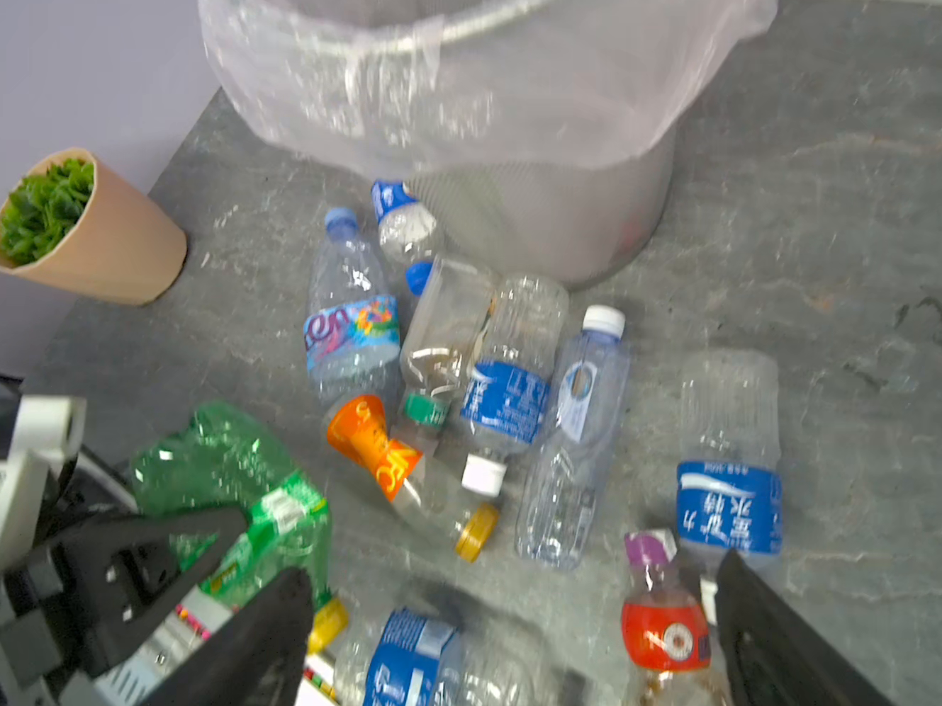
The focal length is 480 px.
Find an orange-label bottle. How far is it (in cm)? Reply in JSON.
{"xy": [356, 433], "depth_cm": 36.3}
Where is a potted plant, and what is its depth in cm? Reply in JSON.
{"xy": [82, 236], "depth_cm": 46.7}
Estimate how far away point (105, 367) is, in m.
0.560
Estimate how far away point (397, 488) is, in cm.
35.2
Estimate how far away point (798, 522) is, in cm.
33.4
